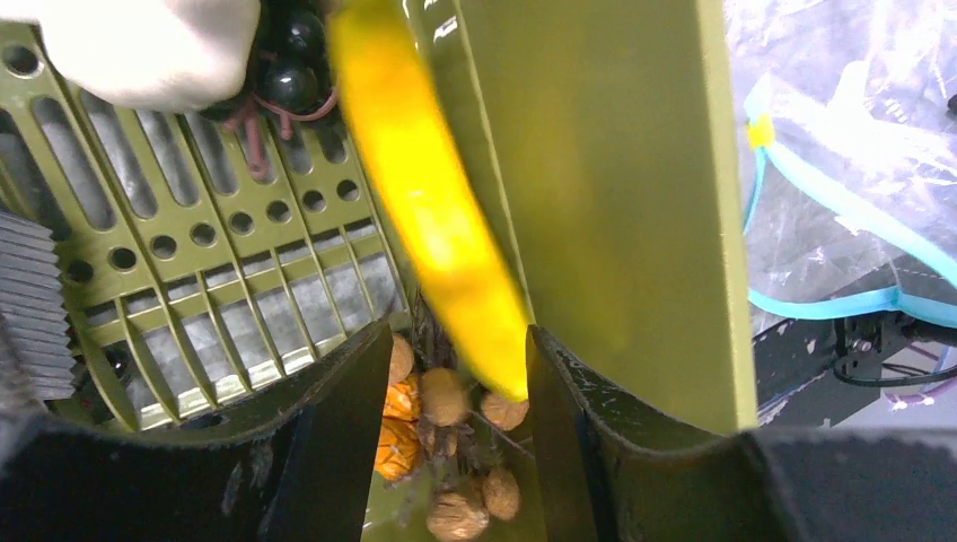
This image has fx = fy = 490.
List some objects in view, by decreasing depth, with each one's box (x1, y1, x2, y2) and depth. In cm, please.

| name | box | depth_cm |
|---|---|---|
| orange wrapped candy | [375, 418, 420, 481] | 22.3 |
| orange wrapped candy | [383, 375, 422, 422] | 22.2 |
| olive green plastic crate | [0, 24, 406, 430] | 20.9 |
| shiny black ball | [199, 90, 248, 122] | 18.2 |
| shiny black ball | [272, 9, 325, 61] | 17.4 |
| yellow object | [327, 0, 529, 401] | 17.4 |
| shiny black ball | [257, 58, 319, 114] | 17.3 |
| white plush object | [0, 0, 260, 113] | 14.7 |

